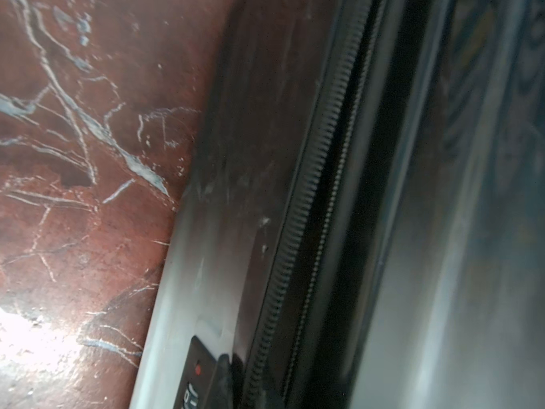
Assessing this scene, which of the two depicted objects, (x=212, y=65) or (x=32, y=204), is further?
(x=212, y=65)

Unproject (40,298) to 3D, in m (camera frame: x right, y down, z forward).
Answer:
(-0.128, 0.049, 0.133)

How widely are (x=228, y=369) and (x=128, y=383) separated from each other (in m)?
0.138

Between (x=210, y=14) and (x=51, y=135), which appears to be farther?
(x=210, y=14)

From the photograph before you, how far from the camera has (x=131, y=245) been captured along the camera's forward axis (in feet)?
0.531

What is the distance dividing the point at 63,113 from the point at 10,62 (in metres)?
0.028

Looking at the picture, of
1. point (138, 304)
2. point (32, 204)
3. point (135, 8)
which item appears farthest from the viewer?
point (138, 304)

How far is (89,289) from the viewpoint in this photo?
149mm

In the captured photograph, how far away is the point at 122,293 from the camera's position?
16.1 cm

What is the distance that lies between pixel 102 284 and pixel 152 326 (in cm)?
4.1

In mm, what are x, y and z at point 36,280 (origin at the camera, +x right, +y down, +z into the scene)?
(-129, 39, 131)

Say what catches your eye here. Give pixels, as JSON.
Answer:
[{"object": "zipper band", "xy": [311, 173]}]

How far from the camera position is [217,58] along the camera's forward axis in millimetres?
183

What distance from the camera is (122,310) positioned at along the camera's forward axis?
163 millimetres

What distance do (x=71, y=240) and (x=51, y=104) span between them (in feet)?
0.225

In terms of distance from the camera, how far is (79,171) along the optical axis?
0.139 m

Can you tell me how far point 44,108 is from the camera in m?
0.126

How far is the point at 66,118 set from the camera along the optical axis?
0.132m
